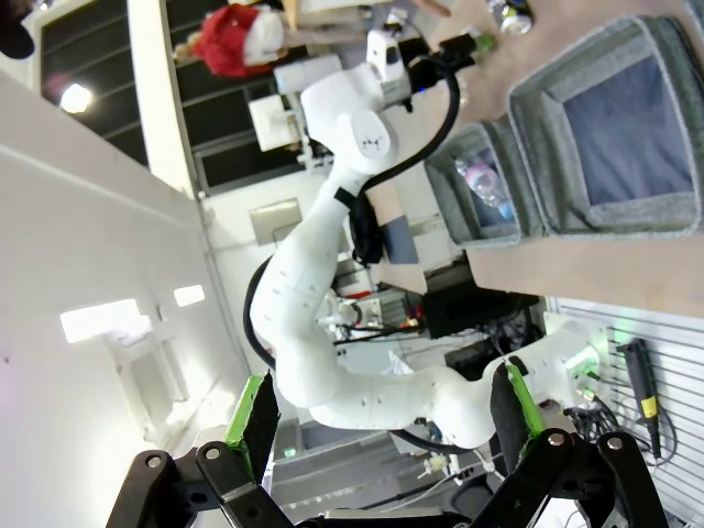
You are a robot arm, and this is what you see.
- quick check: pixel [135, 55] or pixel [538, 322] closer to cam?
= pixel [538, 322]
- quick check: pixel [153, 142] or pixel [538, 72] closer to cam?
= pixel [538, 72]
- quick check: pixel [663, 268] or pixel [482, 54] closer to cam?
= pixel [663, 268]
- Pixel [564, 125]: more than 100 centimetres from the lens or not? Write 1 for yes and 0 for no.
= 0
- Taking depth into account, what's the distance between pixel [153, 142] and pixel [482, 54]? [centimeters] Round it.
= 591
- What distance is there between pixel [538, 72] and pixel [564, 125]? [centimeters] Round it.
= 11
